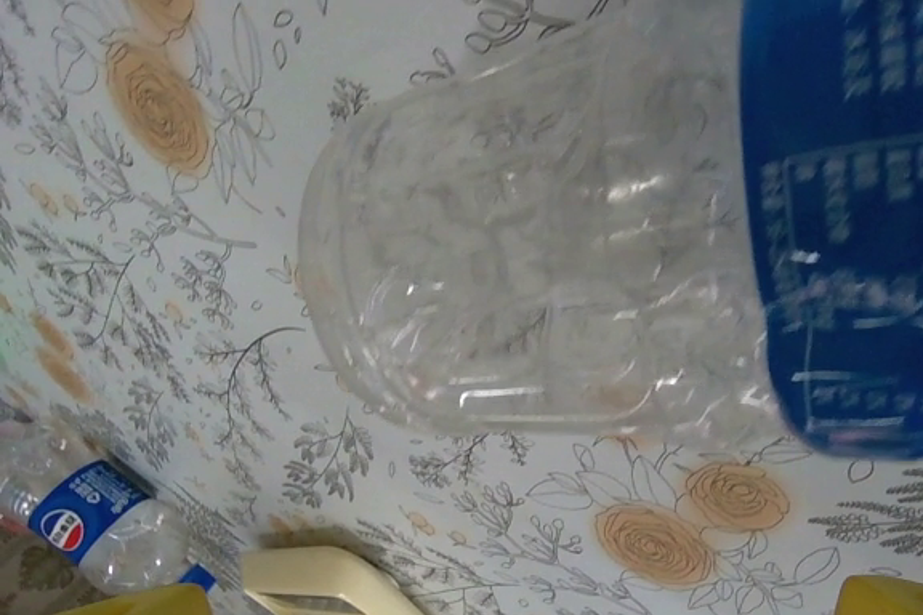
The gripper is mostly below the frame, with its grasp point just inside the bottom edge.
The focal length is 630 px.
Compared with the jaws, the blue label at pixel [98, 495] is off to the left.
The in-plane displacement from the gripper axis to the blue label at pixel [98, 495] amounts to 26cm left and 17cm down.
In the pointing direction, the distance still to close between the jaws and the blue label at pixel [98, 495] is 25cm.
